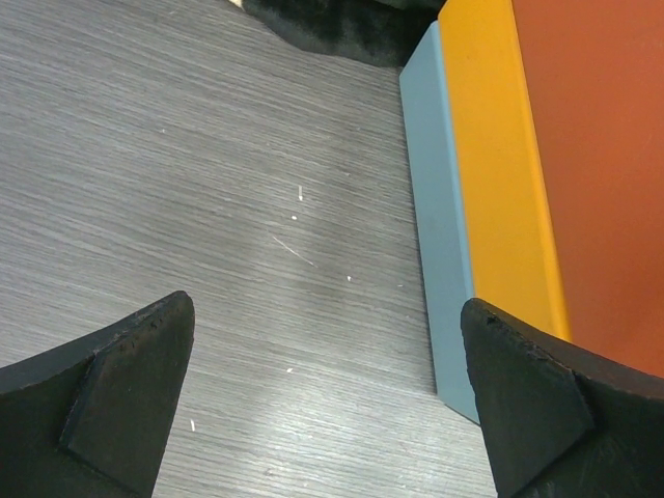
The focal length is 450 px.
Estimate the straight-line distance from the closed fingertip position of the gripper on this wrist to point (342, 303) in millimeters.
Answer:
157

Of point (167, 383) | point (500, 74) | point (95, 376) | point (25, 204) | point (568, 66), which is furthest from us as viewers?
point (25, 204)

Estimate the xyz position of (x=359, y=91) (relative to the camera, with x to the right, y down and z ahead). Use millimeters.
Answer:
(20, -113, 324)

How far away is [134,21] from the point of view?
304mm

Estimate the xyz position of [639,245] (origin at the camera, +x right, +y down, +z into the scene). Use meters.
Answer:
(0.094, -0.001, 0.136)

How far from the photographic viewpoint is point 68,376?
0.079m

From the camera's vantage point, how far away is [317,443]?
291 millimetres

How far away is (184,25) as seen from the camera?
1.013 feet

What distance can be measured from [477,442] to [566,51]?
253 mm

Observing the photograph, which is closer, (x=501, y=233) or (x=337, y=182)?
(x=501, y=233)

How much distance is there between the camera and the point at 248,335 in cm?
29.2

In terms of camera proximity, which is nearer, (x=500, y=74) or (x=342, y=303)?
(x=500, y=74)

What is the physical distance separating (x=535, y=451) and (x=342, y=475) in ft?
0.745

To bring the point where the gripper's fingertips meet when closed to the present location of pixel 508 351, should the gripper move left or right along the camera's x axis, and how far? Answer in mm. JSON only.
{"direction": "right", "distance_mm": 45}

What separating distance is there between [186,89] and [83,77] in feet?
0.217

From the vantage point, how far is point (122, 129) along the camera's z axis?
29.5 cm

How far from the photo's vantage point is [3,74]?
0.940ft

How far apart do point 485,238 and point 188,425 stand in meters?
0.211

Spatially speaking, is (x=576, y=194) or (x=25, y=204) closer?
(x=576, y=194)

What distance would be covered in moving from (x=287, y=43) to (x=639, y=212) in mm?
260

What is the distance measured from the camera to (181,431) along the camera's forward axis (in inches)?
10.97

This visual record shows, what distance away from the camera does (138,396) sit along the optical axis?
10.5cm

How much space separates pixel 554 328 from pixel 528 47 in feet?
0.370

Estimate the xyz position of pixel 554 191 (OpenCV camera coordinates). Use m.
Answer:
(0.086, -0.022, 0.173)

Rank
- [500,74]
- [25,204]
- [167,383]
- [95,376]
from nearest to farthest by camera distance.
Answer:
[95,376]
[167,383]
[500,74]
[25,204]

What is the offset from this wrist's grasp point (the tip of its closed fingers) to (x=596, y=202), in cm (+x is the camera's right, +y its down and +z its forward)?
(9.3, -3.5, 0.3)

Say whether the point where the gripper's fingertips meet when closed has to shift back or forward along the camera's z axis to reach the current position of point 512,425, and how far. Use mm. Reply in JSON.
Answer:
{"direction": "back", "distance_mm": 43}
